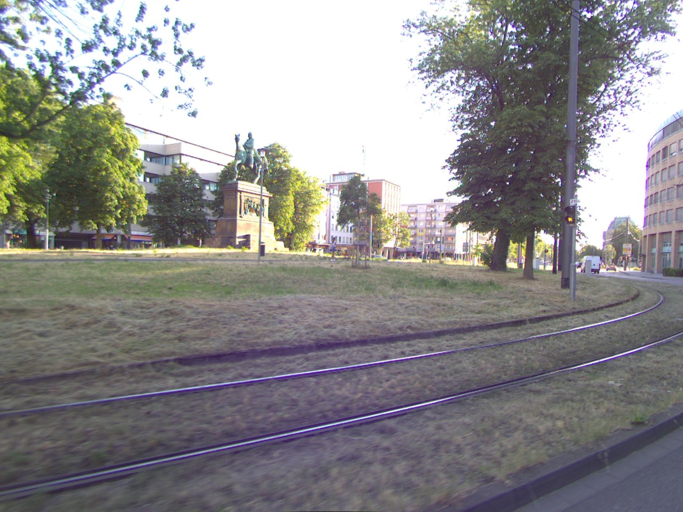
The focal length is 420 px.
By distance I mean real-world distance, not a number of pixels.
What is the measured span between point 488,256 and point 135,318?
2699 cm

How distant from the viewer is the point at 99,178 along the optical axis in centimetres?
4033

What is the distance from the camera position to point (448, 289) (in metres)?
13.1

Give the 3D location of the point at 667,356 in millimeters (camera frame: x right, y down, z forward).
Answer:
(4758, 1417, 6200)

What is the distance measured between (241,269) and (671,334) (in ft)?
40.3

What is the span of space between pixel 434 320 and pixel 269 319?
3.24 meters

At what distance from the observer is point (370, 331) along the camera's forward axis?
704 centimetres

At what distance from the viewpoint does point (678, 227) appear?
223 ft

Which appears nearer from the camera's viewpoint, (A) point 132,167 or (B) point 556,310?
(B) point 556,310

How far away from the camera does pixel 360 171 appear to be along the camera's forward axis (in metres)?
20.7

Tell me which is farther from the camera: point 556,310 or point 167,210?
point 167,210

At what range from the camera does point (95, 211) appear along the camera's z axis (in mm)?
44568

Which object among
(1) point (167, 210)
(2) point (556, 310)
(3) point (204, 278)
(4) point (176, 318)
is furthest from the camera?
(1) point (167, 210)

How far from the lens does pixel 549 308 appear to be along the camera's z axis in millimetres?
10972

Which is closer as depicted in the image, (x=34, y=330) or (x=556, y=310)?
(x=34, y=330)

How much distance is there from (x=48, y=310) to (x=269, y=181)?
2159 inches

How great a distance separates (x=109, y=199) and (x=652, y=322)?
145 feet

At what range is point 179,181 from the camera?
201ft

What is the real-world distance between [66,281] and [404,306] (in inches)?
310

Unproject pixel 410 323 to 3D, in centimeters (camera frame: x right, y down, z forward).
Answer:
(127, 119, 771)

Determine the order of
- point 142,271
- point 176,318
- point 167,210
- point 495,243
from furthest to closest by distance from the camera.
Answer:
point 167,210
point 495,243
point 142,271
point 176,318

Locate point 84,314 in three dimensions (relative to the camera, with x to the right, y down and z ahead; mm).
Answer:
(-4073, 886, 6583)

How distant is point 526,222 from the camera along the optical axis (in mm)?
17791
